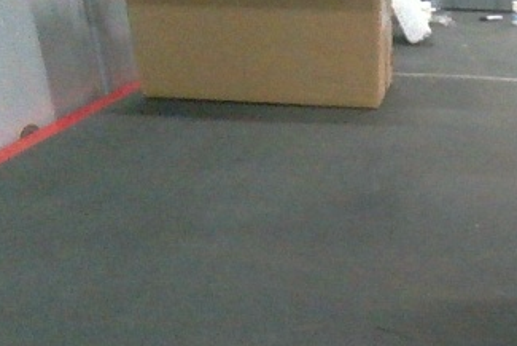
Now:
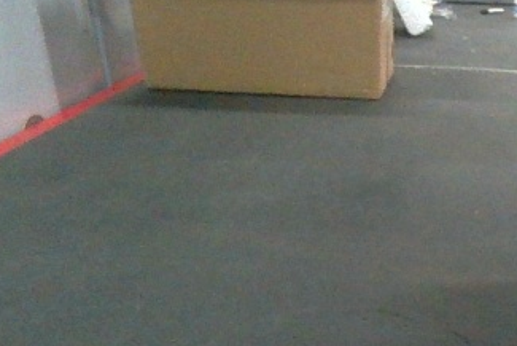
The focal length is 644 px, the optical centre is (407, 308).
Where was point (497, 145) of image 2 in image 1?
[496, 156]
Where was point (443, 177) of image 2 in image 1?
[442, 189]
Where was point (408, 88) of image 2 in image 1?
[406, 97]
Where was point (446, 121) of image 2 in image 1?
[445, 131]
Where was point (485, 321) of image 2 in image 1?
[486, 339]
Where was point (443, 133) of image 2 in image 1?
[442, 143]
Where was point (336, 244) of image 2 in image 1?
[334, 259]
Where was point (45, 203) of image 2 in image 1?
[38, 215]
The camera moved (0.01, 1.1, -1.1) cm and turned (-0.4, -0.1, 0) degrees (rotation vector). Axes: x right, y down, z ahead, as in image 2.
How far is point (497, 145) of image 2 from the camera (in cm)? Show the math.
Match in image 1: (496, 156)
Lens distortion: small
Without the rotation = (496, 156) rotated by (0.4, 0.1, 0) degrees = (497, 151)
Disparity in y = 151 - 145 = 6 px, too small to triangulate
Depth ≈ 98.3 cm
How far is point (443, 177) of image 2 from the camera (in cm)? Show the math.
Match in image 1: (442, 189)
Lens distortion: small
Without the rotation = (442, 189) rotated by (0.4, 0.1, 0) degrees = (443, 184)
Disparity in y = 184 - 177 = 7 px, too small to triangulate
Depth ≈ 85.3 cm
